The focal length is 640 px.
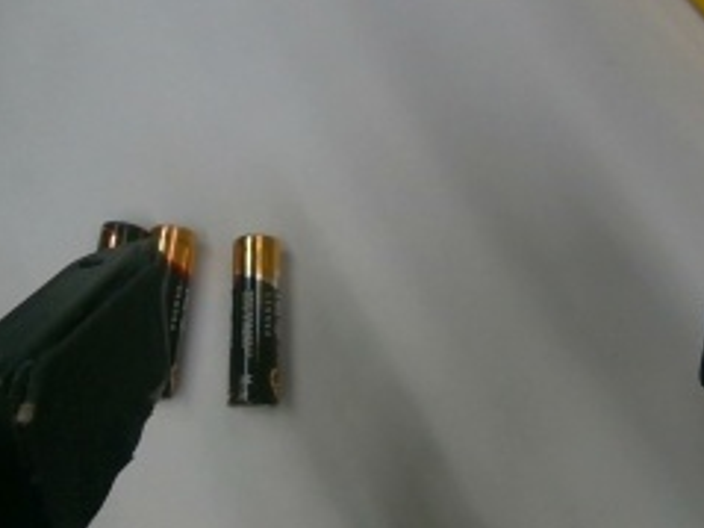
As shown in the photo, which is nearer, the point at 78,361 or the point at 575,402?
the point at 78,361

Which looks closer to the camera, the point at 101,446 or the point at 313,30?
the point at 101,446

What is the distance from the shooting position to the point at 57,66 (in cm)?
21.8

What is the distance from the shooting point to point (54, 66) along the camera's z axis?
218mm

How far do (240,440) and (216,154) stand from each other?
9.1cm

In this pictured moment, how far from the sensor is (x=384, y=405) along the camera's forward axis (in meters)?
0.19

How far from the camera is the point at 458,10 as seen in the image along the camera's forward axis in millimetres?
231

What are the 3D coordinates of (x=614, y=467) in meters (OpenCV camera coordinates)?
(0.077, 0.059, 0.186)

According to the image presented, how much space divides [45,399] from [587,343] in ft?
0.55

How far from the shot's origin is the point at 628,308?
0.20m

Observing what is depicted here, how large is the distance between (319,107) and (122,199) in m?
0.07

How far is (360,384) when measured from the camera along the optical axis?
191mm

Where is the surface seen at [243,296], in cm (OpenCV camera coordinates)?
(-3.1, 0.9, 18.7)

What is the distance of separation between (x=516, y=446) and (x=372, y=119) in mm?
114

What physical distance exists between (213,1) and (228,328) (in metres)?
0.12

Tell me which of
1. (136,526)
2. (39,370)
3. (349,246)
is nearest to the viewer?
(39,370)

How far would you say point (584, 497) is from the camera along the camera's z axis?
18.4 centimetres

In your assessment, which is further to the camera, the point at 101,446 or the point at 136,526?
the point at 136,526

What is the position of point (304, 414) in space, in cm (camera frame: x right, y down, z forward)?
(-1.3, 4.3, 18.8)

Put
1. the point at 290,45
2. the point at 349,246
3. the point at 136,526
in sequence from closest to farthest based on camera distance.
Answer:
the point at 136,526 < the point at 349,246 < the point at 290,45

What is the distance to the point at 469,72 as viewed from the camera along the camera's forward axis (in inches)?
8.80

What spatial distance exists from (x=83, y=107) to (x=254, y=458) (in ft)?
0.42

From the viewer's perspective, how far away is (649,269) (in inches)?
8.05
